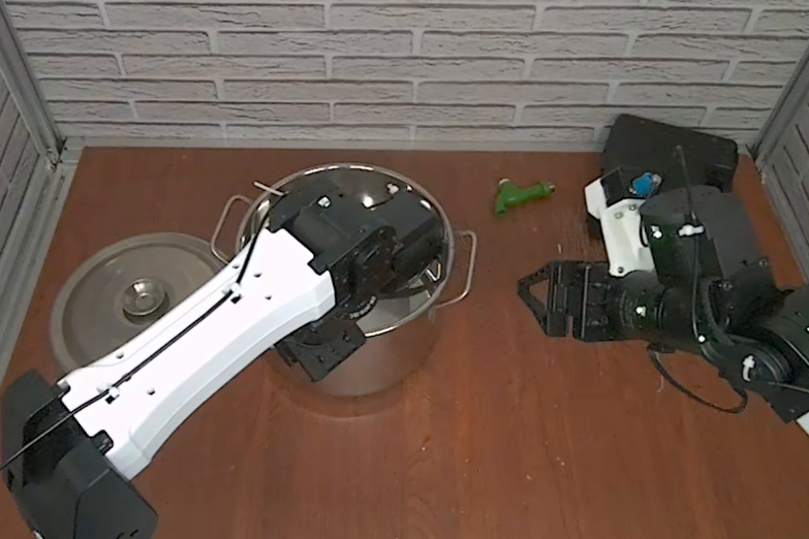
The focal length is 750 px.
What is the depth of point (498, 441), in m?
0.919
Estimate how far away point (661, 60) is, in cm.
114.0
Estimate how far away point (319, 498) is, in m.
0.876
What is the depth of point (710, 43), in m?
1.118
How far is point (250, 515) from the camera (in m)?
0.860
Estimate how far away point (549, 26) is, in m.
1.091
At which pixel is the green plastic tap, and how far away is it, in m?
(508, 194), 1.155 m
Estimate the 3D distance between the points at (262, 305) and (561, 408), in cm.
58.6
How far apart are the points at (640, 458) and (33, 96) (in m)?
1.012
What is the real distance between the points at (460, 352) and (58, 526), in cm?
62.8
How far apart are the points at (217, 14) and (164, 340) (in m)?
0.722
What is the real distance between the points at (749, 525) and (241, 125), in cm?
91.1
